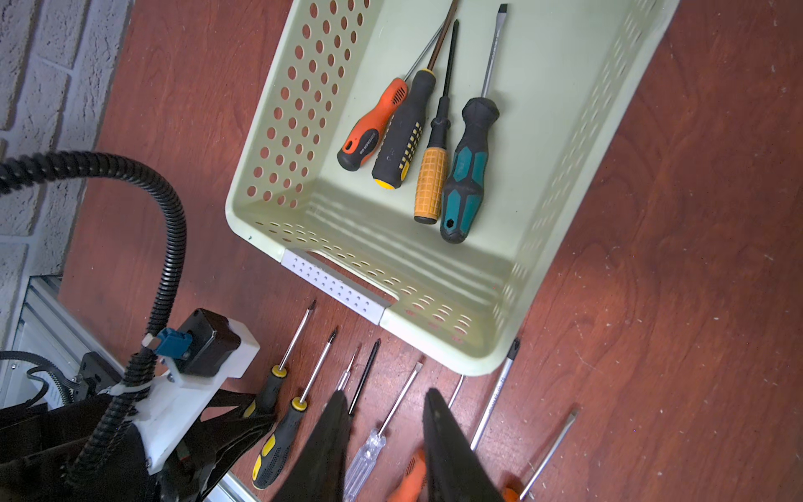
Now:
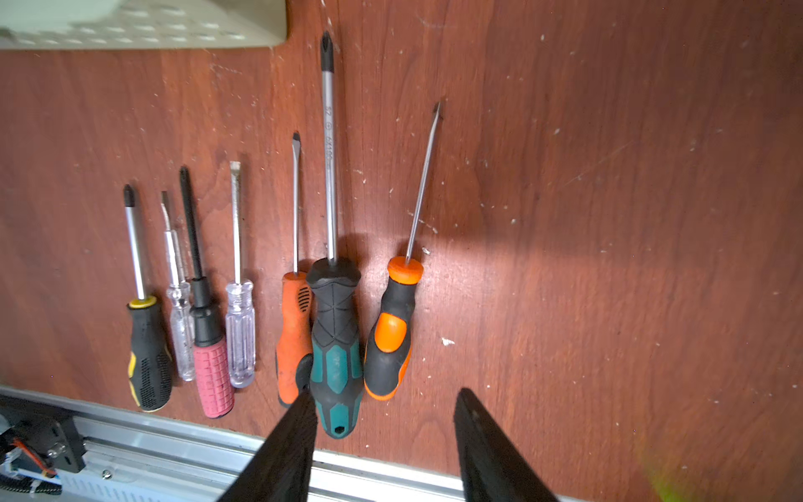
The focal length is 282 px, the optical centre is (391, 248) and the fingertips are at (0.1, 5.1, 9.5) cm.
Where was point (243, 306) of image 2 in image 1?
[373, 454]
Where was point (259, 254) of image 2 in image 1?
[401, 421]
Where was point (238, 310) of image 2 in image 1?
[368, 457]
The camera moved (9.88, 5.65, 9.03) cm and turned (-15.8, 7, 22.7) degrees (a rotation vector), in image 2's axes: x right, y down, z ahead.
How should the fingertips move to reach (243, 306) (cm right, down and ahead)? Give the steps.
In image 1: (373, 454)
Lens distortion: small
Without the rotation = (373, 454) rotated by (15.8, -7, -22.7) degrees = (400, 353)
Parallax in x = 400 - 243 = 157 px
Pixels from centre = 400 - 391 = 9 px
Depth = (focal length * move right - pixels from centre * move ahead) / parallax = (282 * 9.88 - 9 * 9.03) / 157 = (2786.16 - 81.27) / 157 = 2704.89 / 157 = 17.2 cm
Right of the camera ~ -9.0 cm
Down from the camera ~ 3.3 cm
From the fingertips = (right, down, depth) - fingertips = (-9.0, 3.3, 17.2) - (0.1, 5.1, 9.5) = (-9.1, -1.8, 7.7) cm
Between the fingers? no
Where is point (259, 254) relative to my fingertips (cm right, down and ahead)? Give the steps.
In image 1: (401, 421)
Lens distortion: small
Without the rotation = (401, 421) rotated by (15.8, -7, -22.7) degrees = (412, 320)
Parallax in x = 412 - 259 = 153 px
Pixels from centre = 412 - 391 = 21 px
Depth = (focal length * move right - pixels from centre * move ahead) / parallax = (282 * 9.88 - 21 * 9.03) / 153 = (2786.16 - 189.63) / 153 = 2596.53 / 153 = 17.0 cm
Right of the camera = (x - centre x) * depth / focal length = (259 - 391) * 17.0 / 282 = -8.0 cm
Down from the camera = (y - centre y) * depth / focal length = (254 - 248) * 17.0 / 282 = 0.4 cm
From the fingertips = (right, down, depth) - fingertips = (-8.0, 0.4, 17.0) - (0.1, 5.1, 9.5) = (-8.1, -4.7, 7.5) cm
Between the fingers? no
